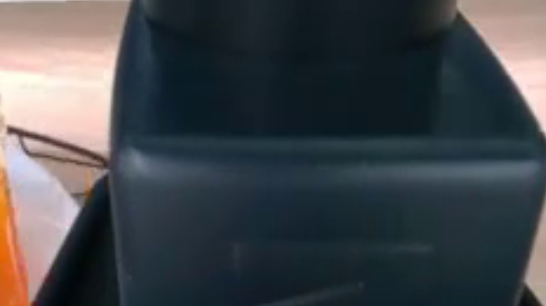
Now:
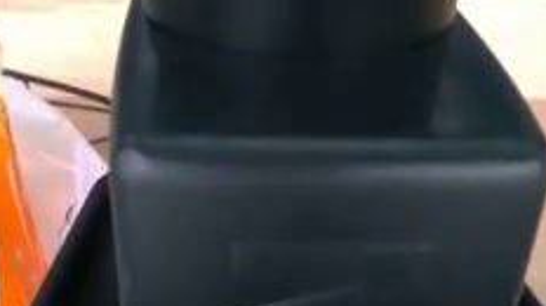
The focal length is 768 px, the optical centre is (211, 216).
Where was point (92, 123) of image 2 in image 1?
[79, 176]
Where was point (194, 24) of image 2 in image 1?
on the gripper
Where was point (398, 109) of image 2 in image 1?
on the gripper
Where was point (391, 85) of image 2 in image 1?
on the gripper
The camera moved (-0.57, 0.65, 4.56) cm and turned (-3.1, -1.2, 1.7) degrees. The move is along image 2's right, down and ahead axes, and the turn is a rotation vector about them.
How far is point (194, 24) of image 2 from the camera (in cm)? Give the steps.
Same point in image 1: it moves with the camera, so can't triangulate
Depth ≈ 6.9 cm
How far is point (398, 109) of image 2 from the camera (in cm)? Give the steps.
Same point in image 1: it moves with the camera, so can't triangulate
Depth ≈ 6.1 cm
